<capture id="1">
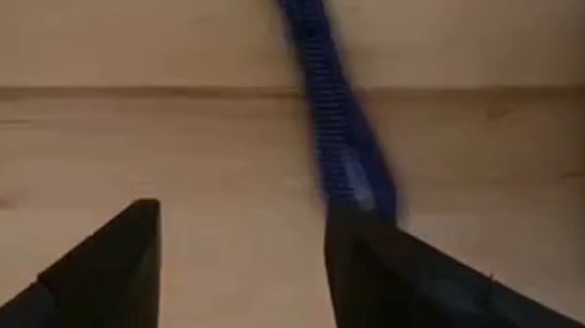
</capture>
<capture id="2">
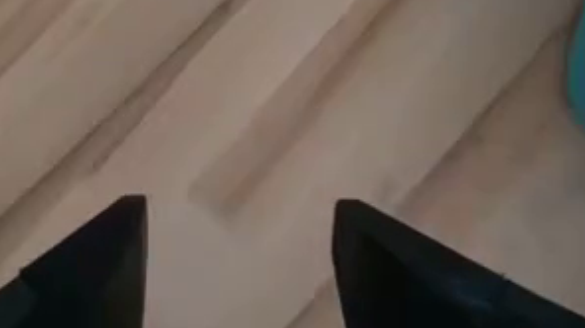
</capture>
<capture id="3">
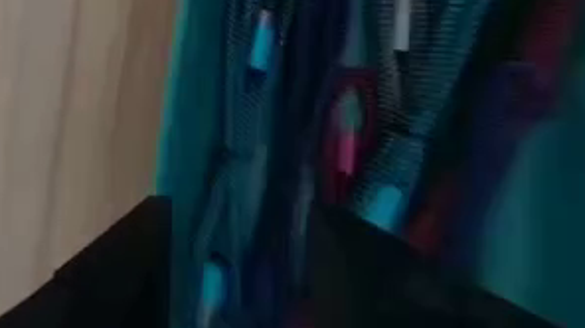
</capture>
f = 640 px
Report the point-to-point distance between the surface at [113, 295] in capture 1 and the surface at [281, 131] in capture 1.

about 17.2cm

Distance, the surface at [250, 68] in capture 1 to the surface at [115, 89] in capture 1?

about 5.0cm

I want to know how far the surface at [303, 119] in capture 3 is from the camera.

about 26.7cm

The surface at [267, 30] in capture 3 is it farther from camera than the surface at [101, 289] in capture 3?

yes

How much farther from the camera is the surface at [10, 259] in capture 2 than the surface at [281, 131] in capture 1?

9.4cm

